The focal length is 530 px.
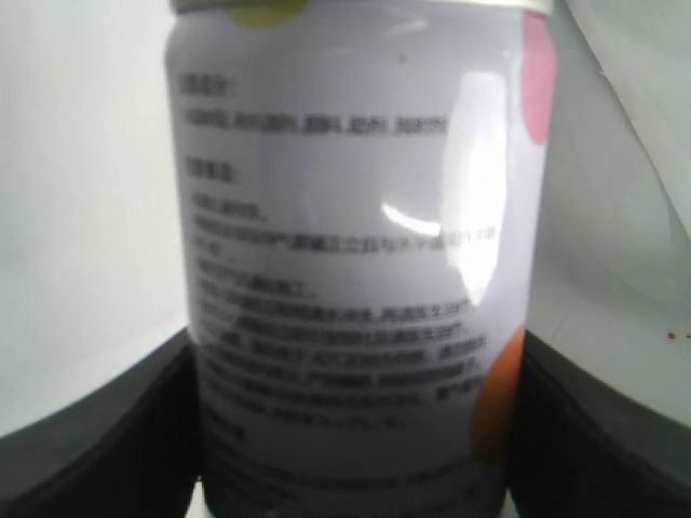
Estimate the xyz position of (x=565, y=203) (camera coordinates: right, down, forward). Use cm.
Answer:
(29.3, -4.7, 71.1)

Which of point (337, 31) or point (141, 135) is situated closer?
point (337, 31)

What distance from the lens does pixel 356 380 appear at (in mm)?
75

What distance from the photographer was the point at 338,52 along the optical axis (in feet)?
0.207

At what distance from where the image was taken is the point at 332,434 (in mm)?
78

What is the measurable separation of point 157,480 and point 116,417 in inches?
0.71

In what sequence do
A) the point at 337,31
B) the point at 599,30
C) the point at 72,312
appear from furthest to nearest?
the point at 599,30
the point at 72,312
the point at 337,31

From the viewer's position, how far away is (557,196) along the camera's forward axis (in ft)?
2.341

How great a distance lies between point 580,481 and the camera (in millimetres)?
81

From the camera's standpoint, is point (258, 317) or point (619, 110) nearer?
point (258, 317)

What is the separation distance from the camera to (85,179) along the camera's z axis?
188 mm

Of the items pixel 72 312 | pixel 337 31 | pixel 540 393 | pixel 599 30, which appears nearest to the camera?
pixel 337 31

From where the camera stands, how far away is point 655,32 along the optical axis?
0.583 meters

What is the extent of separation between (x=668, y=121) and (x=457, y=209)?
65.6 cm

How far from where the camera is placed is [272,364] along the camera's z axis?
7.6cm

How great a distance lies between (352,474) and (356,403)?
0.012 m

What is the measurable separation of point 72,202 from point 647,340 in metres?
0.753

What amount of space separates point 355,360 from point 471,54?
0.141ft

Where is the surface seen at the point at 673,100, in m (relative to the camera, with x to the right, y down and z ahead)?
(0.367, -0.154, 0.599)

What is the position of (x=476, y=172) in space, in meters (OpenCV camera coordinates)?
(0.018, -0.009, 0.072)

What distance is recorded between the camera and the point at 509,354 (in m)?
0.089

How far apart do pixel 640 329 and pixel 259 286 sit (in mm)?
778

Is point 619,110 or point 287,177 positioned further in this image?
point 619,110
